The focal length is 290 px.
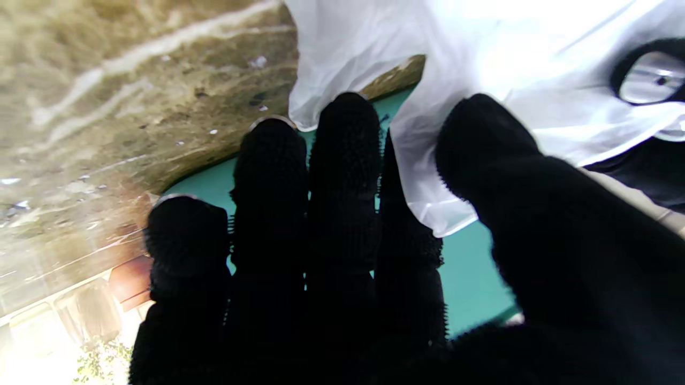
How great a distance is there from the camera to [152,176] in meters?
0.14

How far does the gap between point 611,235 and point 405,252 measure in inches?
2.52

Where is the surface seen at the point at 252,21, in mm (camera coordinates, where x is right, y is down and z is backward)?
(-20, -42, -73)

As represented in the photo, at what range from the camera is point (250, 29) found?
2.95 inches

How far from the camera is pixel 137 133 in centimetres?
9.8

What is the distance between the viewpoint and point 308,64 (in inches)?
3.86

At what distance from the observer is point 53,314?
436 millimetres

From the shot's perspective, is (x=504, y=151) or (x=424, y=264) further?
(x=424, y=264)

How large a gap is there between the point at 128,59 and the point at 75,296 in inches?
21.55

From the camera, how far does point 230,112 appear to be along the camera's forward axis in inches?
4.50

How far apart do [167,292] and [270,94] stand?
0.08m

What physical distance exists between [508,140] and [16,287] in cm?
37.1

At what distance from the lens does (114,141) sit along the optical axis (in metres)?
0.10

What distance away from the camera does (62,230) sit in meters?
0.16

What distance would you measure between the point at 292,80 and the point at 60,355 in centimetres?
58.5

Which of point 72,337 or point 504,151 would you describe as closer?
point 504,151

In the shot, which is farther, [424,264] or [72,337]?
[72,337]

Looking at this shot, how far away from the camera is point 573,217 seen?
5.2cm

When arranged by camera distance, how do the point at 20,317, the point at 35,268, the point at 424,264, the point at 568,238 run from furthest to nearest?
the point at 20,317 → the point at 35,268 → the point at 424,264 → the point at 568,238

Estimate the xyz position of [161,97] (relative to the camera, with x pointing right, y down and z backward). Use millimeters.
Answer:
(-50, -27, -85)

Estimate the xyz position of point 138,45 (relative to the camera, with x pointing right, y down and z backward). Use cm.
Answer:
(-4.2, -3.2, -6.3)

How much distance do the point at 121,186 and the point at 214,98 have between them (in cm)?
7.5

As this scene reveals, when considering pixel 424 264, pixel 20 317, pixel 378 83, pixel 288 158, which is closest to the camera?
pixel 288 158
